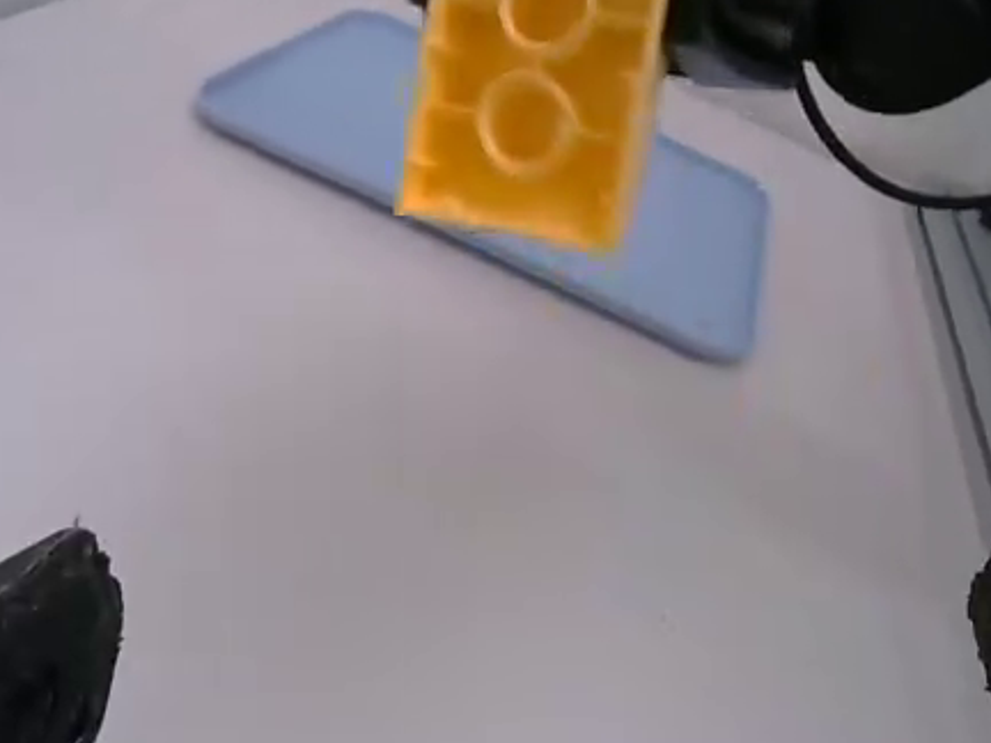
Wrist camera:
In the camera picture, the jaws need to travel toward the yellow block by going up.
The forward offset of the yellow block from the gripper's fingertips along the gripper's pointing direction is 4.1 centimeters.
